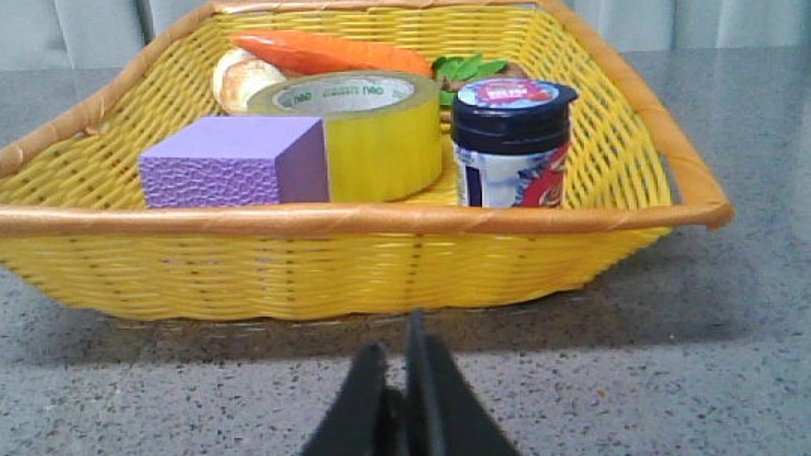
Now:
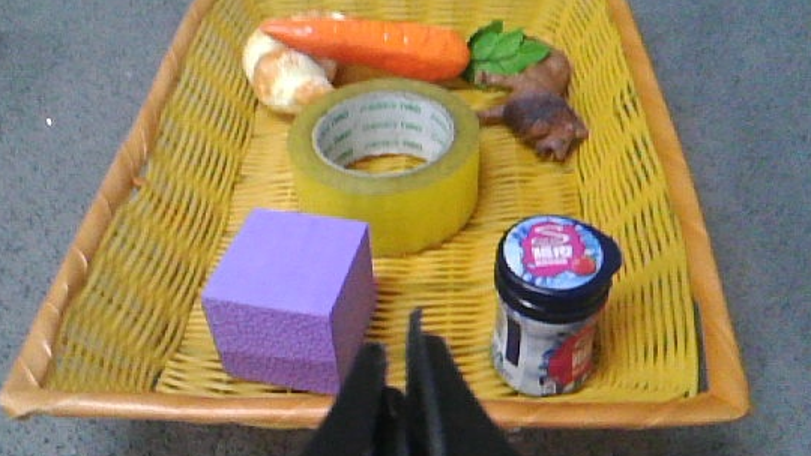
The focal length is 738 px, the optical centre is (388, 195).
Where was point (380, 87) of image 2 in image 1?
[343, 74]
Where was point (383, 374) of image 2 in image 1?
on the gripper
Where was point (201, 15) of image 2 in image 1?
[174, 39]
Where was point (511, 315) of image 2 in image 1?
[469, 161]
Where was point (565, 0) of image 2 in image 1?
[521, 41]
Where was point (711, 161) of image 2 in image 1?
hidden
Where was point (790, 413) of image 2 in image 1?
[789, 301]
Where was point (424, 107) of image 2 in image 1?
[385, 87]
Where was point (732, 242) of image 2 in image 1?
hidden
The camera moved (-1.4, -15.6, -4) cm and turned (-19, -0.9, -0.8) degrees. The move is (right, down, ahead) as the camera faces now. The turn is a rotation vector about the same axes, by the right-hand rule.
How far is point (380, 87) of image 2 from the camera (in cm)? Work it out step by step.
Same point in image 1: (343, 74)
Lens distortion: small
Corrected for the turn = (343, 74) rotated by (19, 0.9, 0.8) degrees = (354, -203)
Parallax in y = -203 − 87 = -290 px
Pixels from centre = -203 − 195 = -398 px
Depth = (focal length × move down − pixels from centre × move ahead) / parallax = (738 × (-15.6) − (-398) × (-4)) / (-290) = (-11512.8 − 1592) / (-290) = -13104.8 / (-290) = 45.2 cm
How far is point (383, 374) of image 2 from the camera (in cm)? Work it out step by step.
Same point in image 1: it moves with the camera, so can't triangulate
Depth ≈ 10.1 cm
